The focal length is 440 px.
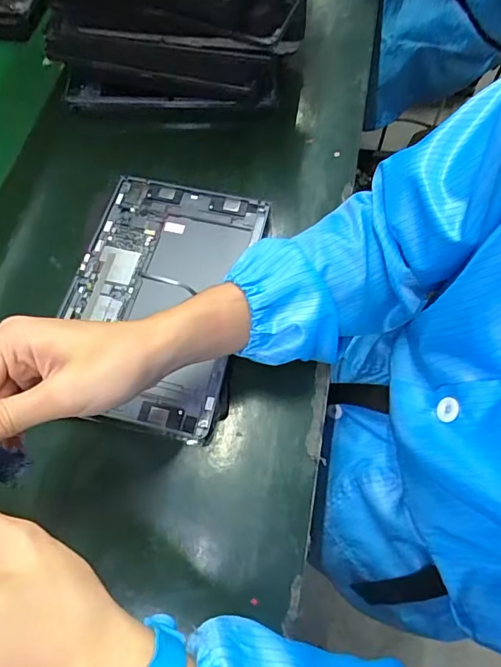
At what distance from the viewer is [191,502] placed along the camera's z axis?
0.365 meters

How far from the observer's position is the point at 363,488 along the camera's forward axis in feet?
1.501

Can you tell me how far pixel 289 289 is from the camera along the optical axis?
0.321m

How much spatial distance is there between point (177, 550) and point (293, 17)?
48.5cm

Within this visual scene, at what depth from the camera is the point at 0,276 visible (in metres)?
0.435

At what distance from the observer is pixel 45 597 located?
192 mm

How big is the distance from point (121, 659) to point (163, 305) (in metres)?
0.288

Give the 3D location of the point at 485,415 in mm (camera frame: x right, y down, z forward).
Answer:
(169, 59, 318)

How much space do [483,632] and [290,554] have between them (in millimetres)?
141

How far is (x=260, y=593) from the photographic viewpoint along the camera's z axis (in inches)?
13.26

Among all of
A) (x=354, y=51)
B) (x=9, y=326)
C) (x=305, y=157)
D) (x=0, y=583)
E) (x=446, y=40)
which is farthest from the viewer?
(x=446, y=40)

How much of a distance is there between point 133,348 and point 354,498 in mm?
315

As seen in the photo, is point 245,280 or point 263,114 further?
point 263,114

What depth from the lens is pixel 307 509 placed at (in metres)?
0.360

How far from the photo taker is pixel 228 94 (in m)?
0.504

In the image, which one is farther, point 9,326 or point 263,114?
point 263,114

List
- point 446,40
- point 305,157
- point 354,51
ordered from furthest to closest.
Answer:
point 446,40 → point 354,51 → point 305,157

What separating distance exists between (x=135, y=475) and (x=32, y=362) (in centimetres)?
15.5

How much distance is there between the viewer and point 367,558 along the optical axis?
0.466 m

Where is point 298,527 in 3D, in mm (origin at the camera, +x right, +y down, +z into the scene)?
(39, 156, 355)

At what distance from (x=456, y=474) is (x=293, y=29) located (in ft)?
1.397

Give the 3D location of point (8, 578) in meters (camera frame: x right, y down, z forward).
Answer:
(-0.106, 0.107, 0.194)

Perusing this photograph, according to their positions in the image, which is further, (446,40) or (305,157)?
(446,40)
